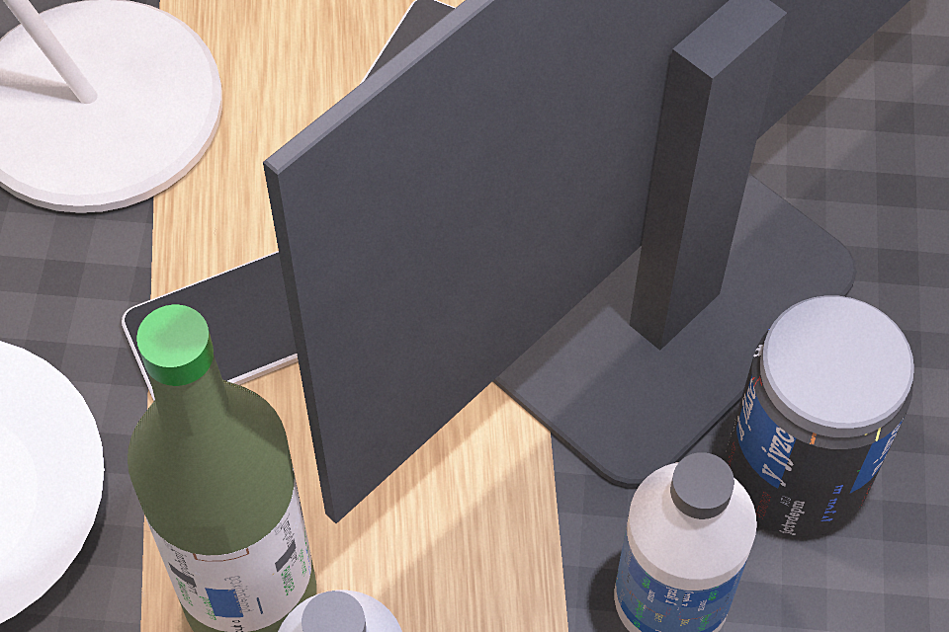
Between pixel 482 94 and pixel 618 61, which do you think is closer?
pixel 482 94

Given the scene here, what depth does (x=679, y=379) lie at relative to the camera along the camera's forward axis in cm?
107.3

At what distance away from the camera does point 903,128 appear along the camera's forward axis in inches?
46.27

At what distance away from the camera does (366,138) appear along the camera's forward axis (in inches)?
26.92

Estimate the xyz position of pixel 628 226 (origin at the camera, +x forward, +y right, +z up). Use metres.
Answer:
(0.978, 0.083, 0.049)

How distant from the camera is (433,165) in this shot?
2.439ft

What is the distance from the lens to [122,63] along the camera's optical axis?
1177 mm

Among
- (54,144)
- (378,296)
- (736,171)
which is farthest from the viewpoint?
(54,144)

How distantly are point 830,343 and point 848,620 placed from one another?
17.6 cm

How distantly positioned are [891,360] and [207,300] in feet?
1.367

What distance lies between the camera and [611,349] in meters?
1.083

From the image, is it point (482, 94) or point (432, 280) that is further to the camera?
point (432, 280)

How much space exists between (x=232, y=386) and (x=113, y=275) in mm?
316

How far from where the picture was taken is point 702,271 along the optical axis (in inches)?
41.00

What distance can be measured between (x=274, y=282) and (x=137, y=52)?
0.196 m

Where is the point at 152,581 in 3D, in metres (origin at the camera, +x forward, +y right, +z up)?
(1.020, -0.182, -0.150)

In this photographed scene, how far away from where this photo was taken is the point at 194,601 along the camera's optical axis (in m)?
0.938
